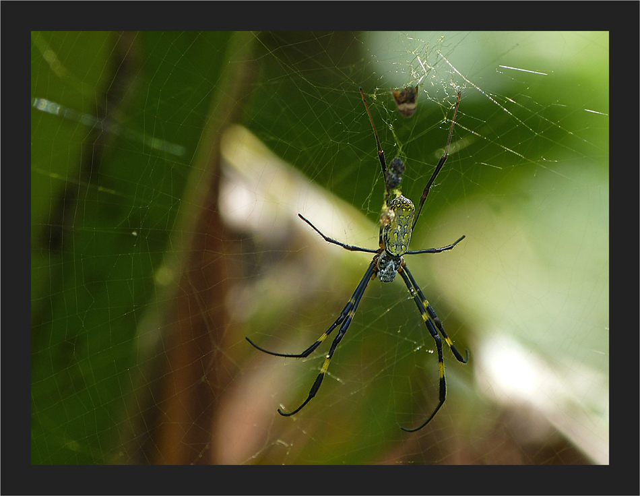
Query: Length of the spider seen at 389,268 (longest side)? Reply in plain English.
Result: At its longest, the spider seen at 389,268 measures roughly 9.3 cm.
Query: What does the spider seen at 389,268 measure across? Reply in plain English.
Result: The spider seen at 389,268 is approximately 5.9 cm in width.
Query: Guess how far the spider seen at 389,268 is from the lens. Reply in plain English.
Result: Along the camera's viewing axis, the spider seen at 389,268 is 12.2 cm out.
